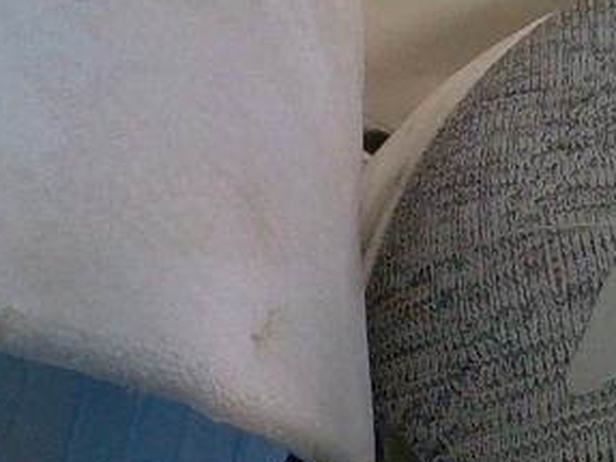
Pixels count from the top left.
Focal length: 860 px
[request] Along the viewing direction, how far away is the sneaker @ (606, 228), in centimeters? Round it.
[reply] 12 cm
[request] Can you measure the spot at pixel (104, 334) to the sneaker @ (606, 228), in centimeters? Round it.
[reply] 8 cm
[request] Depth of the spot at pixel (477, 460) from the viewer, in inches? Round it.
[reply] 4 in
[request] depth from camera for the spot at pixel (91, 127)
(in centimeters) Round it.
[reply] 7 cm
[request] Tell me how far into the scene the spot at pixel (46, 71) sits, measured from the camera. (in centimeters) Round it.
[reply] 7 cm
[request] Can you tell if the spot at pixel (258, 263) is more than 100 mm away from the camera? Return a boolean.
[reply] false
